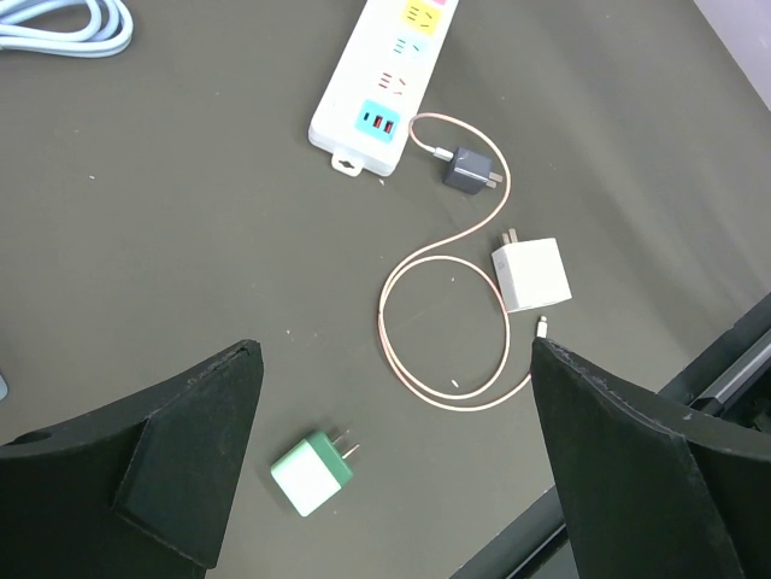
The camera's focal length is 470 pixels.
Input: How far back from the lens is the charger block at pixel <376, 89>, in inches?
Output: 16.0
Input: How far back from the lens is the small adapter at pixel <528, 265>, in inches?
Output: 16.0
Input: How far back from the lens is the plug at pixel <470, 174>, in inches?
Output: 16.3
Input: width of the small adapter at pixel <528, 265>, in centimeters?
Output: 5.8
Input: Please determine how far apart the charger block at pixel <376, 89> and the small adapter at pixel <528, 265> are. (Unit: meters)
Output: 0.201
